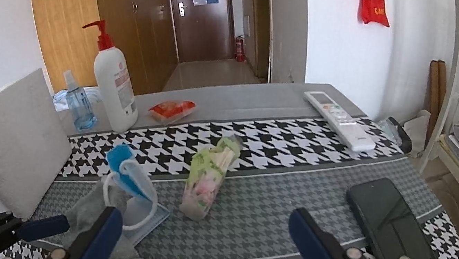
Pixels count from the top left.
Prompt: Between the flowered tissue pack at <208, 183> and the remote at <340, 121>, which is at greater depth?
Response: The remote.

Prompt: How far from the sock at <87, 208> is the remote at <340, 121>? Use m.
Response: ~0.355 meters.

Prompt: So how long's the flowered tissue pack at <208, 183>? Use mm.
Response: ~96 millimeters.

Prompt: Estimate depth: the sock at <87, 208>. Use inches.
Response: ~6.6 inches.

